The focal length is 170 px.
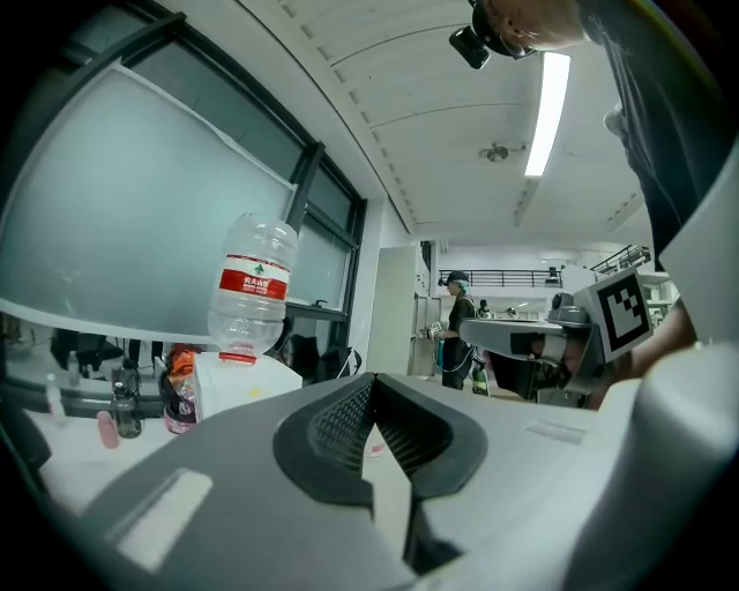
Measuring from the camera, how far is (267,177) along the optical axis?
0.983 meters

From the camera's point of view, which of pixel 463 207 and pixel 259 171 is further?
pixel 463 207

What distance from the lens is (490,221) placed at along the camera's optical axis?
244.2 centimetres

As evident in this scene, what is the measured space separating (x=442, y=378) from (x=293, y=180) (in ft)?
6.587

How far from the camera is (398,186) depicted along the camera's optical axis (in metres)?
2.118

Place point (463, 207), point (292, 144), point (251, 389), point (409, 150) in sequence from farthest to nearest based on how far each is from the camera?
1. point (463, 207)
2. point (409, 150)
3. point (292, 144)
4. point (251, 389)

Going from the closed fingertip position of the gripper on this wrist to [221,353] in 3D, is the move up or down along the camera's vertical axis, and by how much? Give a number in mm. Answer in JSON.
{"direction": "down", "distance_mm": 115}

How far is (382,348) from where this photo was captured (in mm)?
1611

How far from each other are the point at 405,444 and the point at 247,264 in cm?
50.9

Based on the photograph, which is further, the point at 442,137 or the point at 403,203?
the point at 403,203

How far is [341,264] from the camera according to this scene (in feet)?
5.930

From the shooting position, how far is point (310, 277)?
1.420 m

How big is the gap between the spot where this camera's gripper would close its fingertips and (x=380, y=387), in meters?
0.015

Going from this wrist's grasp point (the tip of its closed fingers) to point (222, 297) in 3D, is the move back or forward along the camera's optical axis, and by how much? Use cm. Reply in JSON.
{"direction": "forward", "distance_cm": 27.6}

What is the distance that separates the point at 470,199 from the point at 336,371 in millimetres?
2685

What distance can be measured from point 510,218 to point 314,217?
2944mm

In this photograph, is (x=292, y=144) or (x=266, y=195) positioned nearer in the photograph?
(x=266, y=195)

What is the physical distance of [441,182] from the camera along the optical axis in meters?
1.943

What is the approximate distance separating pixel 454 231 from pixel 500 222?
0.798 m

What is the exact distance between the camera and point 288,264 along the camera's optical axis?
0.516 meters

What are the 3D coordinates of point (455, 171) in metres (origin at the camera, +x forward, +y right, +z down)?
(1.710, 0.994, -1.431)

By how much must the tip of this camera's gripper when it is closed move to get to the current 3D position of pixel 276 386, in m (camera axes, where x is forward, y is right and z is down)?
(0.311, -0.274, 0.211)

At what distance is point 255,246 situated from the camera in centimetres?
43.0

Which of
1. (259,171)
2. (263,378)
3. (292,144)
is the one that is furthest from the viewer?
(292,144)

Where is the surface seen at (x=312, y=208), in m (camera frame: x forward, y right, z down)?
(1.280, -0.471, -0.671)

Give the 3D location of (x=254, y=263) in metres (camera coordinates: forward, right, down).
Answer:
(0.420, -0.316, -0.077)

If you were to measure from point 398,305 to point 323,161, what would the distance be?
1.601 m
